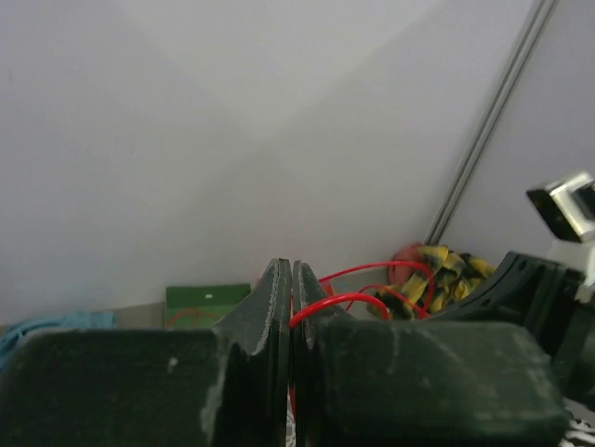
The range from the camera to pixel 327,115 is 0.71 metres.
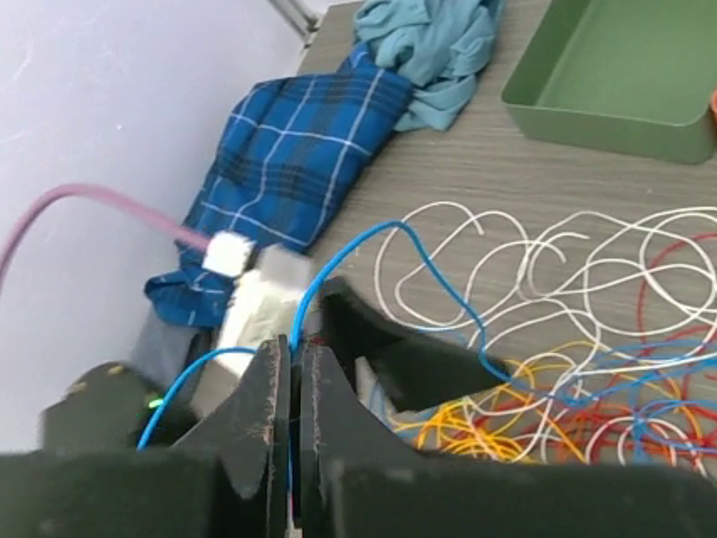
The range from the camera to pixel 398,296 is 0.67 metres.
